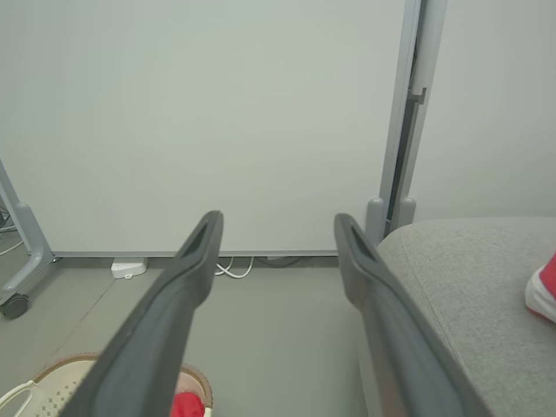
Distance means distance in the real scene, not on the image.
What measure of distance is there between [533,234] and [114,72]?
2.577ft

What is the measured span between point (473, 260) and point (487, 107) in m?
0.449

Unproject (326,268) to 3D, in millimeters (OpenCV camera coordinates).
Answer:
(145, 179, 844)

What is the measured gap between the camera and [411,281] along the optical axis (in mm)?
333

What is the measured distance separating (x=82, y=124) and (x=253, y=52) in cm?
42.8

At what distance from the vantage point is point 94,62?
22.84 inches

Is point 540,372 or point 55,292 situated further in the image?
point 55,292

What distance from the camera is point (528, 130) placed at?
0.605 m

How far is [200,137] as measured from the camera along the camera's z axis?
649 millimetres

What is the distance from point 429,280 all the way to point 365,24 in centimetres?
48.4

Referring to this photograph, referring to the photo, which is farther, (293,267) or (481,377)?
(293,267)

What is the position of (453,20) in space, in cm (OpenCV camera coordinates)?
(33.3, -35.8, 51.5)

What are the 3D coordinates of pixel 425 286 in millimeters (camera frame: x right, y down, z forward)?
(165, 88, 313)

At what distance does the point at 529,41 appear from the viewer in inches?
20.50

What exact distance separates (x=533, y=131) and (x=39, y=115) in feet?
3.701

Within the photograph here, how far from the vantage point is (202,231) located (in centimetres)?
9.3

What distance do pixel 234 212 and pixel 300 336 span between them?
34.1 centimetres

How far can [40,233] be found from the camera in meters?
0.797

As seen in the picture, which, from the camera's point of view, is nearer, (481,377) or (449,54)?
(481,377)

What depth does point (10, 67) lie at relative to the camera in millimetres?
587

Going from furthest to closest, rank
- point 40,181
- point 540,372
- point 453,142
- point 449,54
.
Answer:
point 40,181 → point 453,142 → point 449,54 → point 540,372

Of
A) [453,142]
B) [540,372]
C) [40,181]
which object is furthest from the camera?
[40,181]

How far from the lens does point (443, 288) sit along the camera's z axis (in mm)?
300
